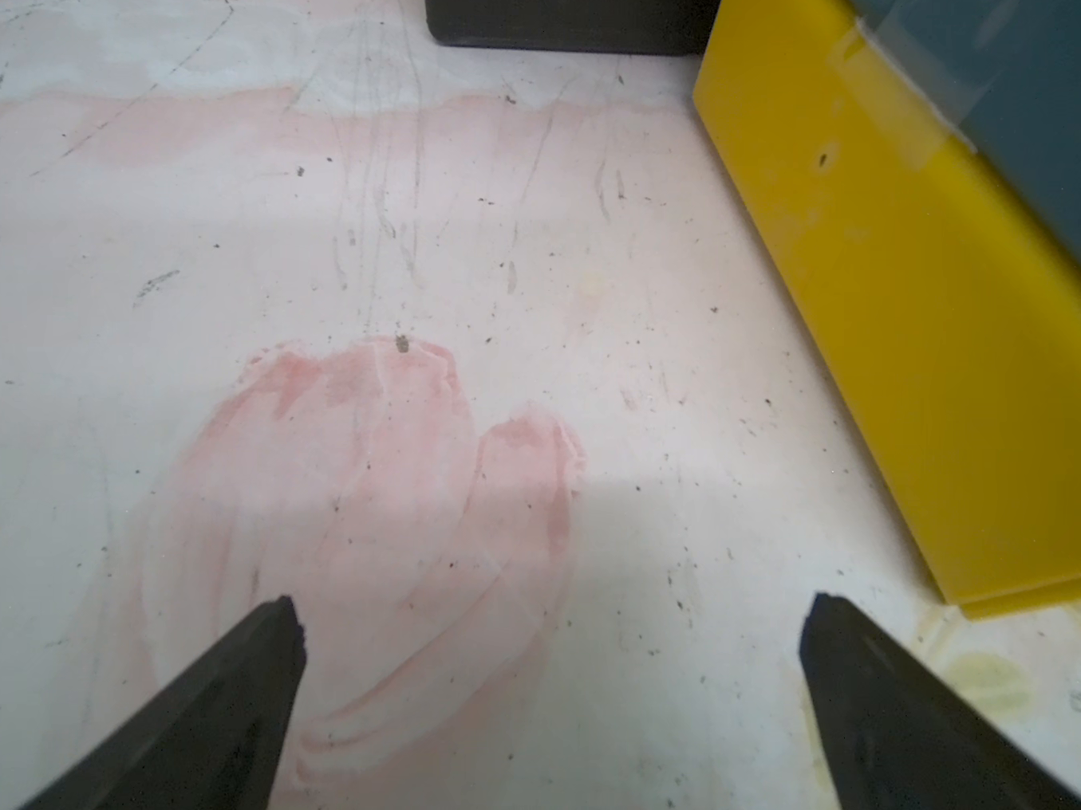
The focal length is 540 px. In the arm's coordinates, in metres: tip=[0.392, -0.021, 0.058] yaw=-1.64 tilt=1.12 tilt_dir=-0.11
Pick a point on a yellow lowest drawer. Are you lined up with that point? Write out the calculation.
Yellow lowest drawer: at (1071, 488)
Where the gripper would land if lowered straight down: (540, 668)
Error right in the image ≈ 0.108 m
Error up in the image ≈ 0.026 m
Image right, in the arm's axes = (cos(yaw), sin(yaw)) = (cos(-1.64), sin(-1.64)) = (-0.069, -0.998)
Image up, in the arm's axes = (-sin(yaw), cos(yaw)) = (0.998, -0.069)
Move = error right × image right + error up × image up = 0.108 × (-0.069, -0.998) + 0.026 × (0.998, -0.069) = (0.018, -0.110) m
Target = tip + move = (0.392, -0.021) + (0.018, -0.110) = (0.410, -0.131) m
Length of the move = √(0.018² + (-0.110)²) = 0.111 m
Lined up (within 0.02 m)? 0.111 ≥ 0.02, so no
